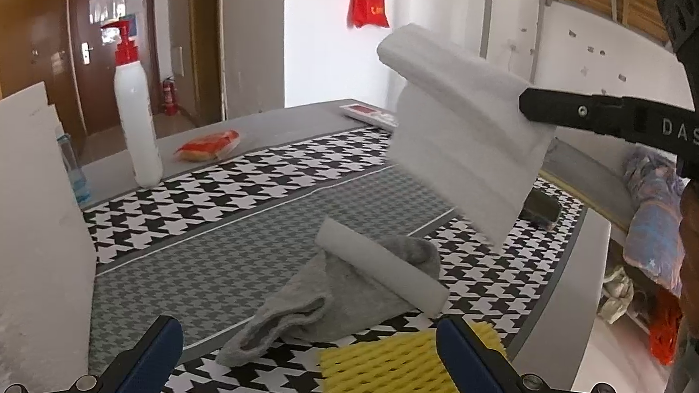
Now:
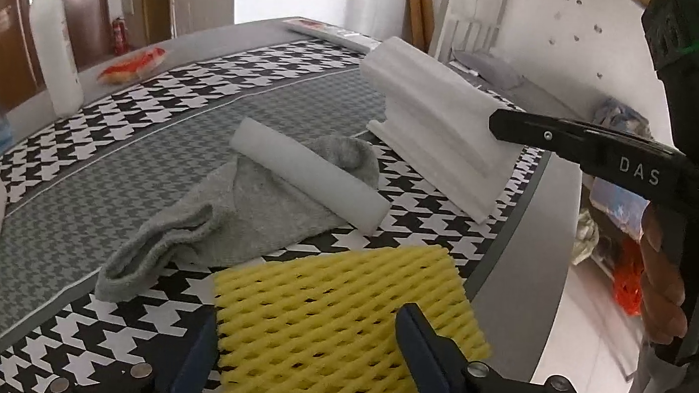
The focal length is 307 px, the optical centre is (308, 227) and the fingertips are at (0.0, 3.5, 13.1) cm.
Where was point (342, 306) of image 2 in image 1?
[417, 372]
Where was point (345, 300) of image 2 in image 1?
[419, 367]
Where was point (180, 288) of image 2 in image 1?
[287, 358]
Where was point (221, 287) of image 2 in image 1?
[327, 362]
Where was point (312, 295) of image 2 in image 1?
[395, 365]
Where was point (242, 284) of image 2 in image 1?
[343, 360]
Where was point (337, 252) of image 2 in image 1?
[410, 332]
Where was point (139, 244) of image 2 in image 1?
[261, 324]
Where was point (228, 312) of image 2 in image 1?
[333, 379]
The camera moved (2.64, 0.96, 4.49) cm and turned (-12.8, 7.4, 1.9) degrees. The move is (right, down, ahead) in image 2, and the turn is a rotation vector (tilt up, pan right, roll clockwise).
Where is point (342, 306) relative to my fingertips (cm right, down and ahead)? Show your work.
Match in image 1: (417, 372)
Lens distortion: too large to triangulate
Depth ≈ 11.9 cm
Right of the camera = (x − centre x) × depth / focal length = (342 − 308) × 11.9 / 307 = 1.3 cm
Down from the camera = (y − centre y) × depth / focal length = (306 − 227) × 11.9 / 307 = 3.1 cm
From the fingertips = (right, down, depth) − fingertips = (1.3, 3.1, 11.9) − (0.0, 3.5, 13.1) = (1.3, -0.4, -1.2) cm
Between the fingers? yes
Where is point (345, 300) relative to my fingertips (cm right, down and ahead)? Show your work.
Match in image 1: (419, 367)
Lens distortion: too large to triangulate
Depth ≈ 12.1 cm
Right of the camera = (x − centre x) × depth / focal length = (345 − 308) × 12.1 / 307 = 1.5 cm
Down from the camera = (y − centre y) × depth / focal length = (300 − 227) × 12.1 / 307 = 2.9 cm
From the fingertips = (right, down, depth) − fingertips = (1.5, 2.9, 12.1) − (0.0, 3.5, 13.1) = (1.5, -0.6, -1.0) cm
Between the fingers? yes
